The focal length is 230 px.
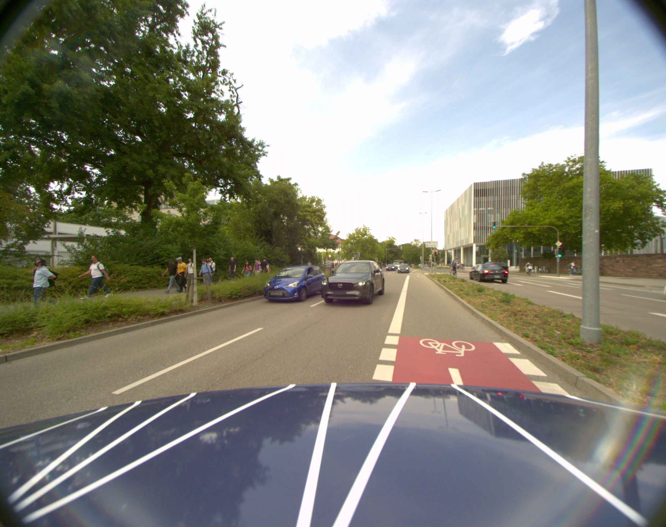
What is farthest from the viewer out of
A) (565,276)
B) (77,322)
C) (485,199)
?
(485,199)

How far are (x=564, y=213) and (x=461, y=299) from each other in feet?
98.9

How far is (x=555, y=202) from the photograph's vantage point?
105 ft

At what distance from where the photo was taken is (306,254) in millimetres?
33273

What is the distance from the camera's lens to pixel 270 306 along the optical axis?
941 cm

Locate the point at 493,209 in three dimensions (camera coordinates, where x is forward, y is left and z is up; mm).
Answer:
(75538, -51597, 18166)

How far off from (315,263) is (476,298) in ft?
91.6

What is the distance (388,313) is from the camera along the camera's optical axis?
7.70 m

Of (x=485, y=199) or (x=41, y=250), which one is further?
(x=485, y=199)

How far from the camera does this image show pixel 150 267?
13.1 m

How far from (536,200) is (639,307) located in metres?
33.3

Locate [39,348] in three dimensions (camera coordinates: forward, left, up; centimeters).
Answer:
(482, 607, -168)

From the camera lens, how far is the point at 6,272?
8.25 metres

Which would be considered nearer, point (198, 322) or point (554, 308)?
point (198, 322)

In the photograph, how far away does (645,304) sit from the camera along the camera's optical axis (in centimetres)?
957

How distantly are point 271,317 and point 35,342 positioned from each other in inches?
199

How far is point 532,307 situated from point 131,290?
16907mm

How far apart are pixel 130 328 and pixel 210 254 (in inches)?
433

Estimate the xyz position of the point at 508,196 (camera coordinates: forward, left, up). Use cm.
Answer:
(7426, -5547, 2213)

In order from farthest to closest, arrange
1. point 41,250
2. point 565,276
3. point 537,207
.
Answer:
1. point 41,250
2. point 537,207
3. point 565,276

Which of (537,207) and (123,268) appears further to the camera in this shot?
(537,207)

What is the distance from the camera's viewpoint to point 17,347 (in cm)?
481

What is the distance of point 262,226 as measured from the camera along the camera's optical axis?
27857 mm
